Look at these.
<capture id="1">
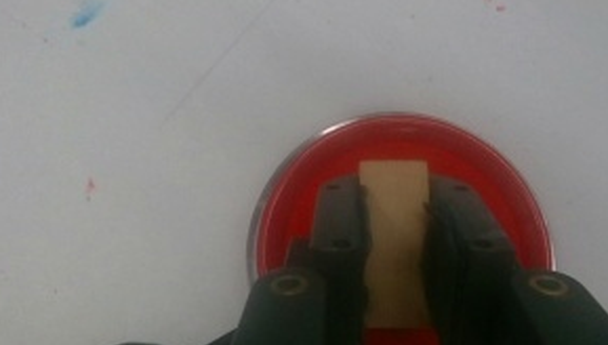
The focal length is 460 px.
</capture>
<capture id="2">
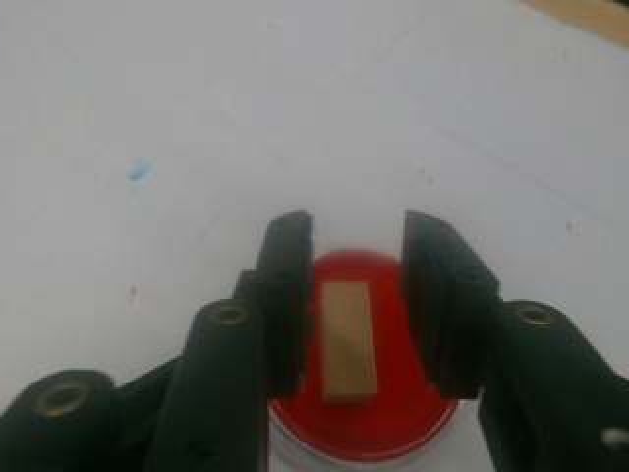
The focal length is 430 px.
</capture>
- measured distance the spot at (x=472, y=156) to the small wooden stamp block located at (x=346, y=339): 139 mm
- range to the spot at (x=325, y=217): 196 mm
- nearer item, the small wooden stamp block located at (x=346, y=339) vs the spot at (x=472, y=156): The small wooden stamp block located at (x=346, y=339)
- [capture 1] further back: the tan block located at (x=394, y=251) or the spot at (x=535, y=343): The tan block located at (x=394, y=251)
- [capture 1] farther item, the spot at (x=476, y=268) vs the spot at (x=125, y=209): The spot at (x=125, y=209)
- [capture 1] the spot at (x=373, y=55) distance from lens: 152 mm
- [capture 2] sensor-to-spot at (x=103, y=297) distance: 169 mm
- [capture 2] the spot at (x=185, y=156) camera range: 206 mm
